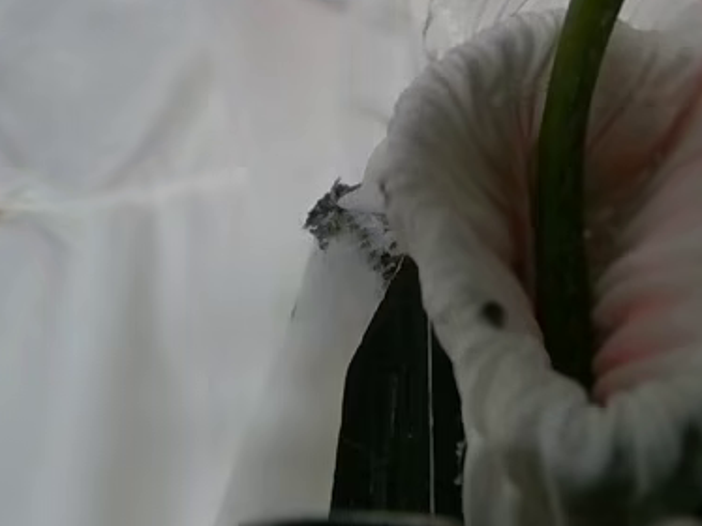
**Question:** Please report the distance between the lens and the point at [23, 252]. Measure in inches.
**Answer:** Looks like 10.3 in.

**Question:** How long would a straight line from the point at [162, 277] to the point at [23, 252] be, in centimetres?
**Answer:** It comes to 5.1 cm.

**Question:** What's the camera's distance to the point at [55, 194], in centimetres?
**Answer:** It's about 28.4 cm away.

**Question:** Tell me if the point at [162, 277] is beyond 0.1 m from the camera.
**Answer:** Yes

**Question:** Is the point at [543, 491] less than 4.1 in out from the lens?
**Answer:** Yes

